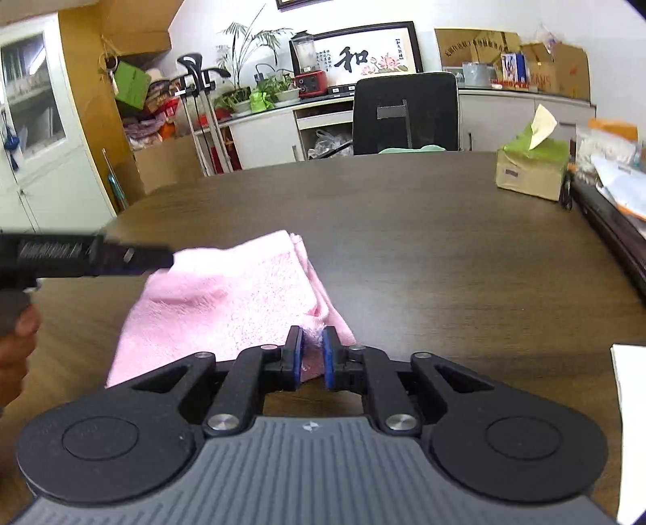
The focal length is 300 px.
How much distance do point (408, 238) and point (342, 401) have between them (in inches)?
7.07

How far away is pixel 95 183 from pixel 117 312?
4.060 ft

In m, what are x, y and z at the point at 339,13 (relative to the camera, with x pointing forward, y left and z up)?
(1.470, -0.168, 1.656)

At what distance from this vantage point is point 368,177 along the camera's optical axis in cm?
44.4

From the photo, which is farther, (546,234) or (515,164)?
(515,164)

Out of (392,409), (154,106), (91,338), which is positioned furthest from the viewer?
(154,106)

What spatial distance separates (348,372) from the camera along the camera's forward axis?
90 mm

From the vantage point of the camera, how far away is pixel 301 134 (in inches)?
60.12

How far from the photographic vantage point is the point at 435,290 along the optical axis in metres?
0.217

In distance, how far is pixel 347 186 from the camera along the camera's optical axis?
43.2 centimetres

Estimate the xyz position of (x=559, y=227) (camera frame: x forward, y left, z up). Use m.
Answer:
(0.241, -0.263, 0.039)

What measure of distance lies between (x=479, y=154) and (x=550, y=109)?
1.172m

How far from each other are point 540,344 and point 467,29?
2.077m

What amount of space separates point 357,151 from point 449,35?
1.222m

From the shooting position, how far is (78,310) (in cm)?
30.2

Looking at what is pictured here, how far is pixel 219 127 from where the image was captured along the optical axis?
1.564 metres

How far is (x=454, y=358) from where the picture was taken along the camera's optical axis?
16.4 cm

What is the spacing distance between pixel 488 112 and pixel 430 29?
0.796 meters

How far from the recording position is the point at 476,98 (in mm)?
1138

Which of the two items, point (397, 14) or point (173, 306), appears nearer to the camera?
point (173, 306)

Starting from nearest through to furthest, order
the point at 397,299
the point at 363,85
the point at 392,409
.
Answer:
the point at 392,409, the point at 397,299, the point at 363,85

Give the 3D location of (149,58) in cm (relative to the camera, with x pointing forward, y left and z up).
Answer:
(175.5, 136.3, 169.4)
